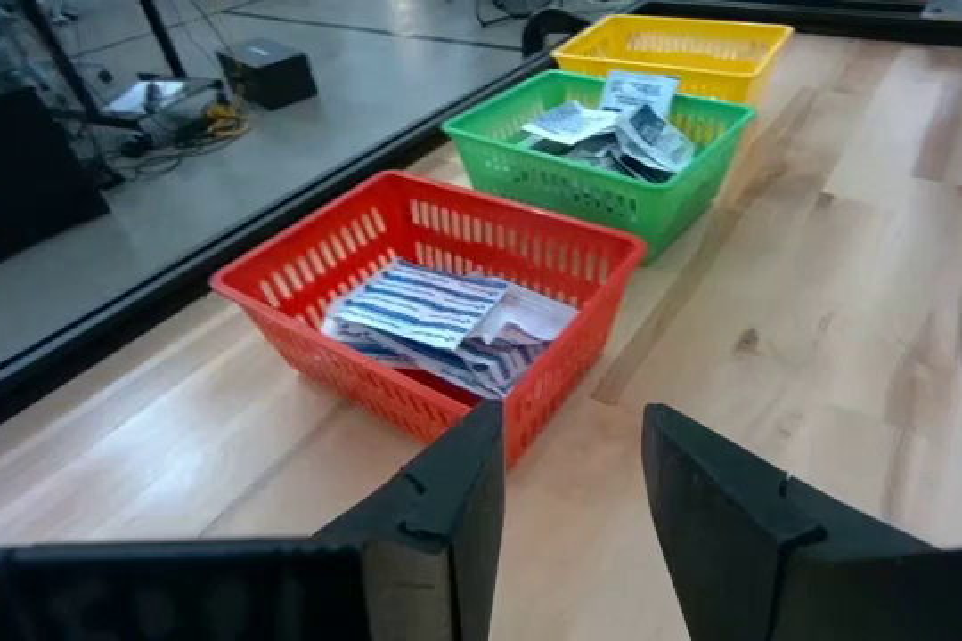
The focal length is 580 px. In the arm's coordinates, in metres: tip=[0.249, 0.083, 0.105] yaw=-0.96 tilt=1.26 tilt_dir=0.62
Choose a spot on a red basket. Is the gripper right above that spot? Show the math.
Red basket: at (467, 232)
Going straight down, the gripper lands: below the picture
Error right in the picture ≈ -0.041 m
Error up in the picture ≈ 0.185 m
Picture right, in the arm's axes = (cos(yaw), sin(yaw)) = (cos(-0.96), sin(-0.96)) = (0.574, -0.819)
Picture up, in the arm's axes = (-sin(yaw), cos(yaw)) = (0.819, 0.574)
Move = error right × picture right + error up × picture up = -0.041 × (0.574, -0.819) + 0.185 × (0.819, 0.574) = (0.128, 0.140) m
New position = tip + move = (0.249, 0.083) + (0.128, 0.140) = (0.377, 0.223) m
Length of the move = √(0.128² + 0.140²) = 0.190 m
Lined up (within 0.02 m)? 0.190 ≥ 0.02, so no
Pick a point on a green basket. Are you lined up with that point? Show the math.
Green basket: at (522, 175)
Going straight down, the gripper lands: below the picture
Error right in the picture ≈ -0.014 m
Error up in the picture ≈ 0.238 m
Picture right, in the arm's axes = (cos(yaw), sin(yaw)) = (cos(-0.96), sin(-0.96)) = (0.574, -0.819)
Picture up, in the arm's axes = (-sin(yaw), cos(yaw)) = (0.819, 0.574)
Move = error right × picture right + error up × picture up = -0.014 × (0.574, -0.819) + 0.238 × (0.819, 0.574) = (0.187, 0.148) m
New position = tip + move = (0.249, 0.083) + (0.187, 0.148) = (0.436, 0.231) m
Length of the move = √(0.187² + 0.148²) = 0.238 m
Lined up (within 0.02 m)? 0.238 ≥ 0.02, so no
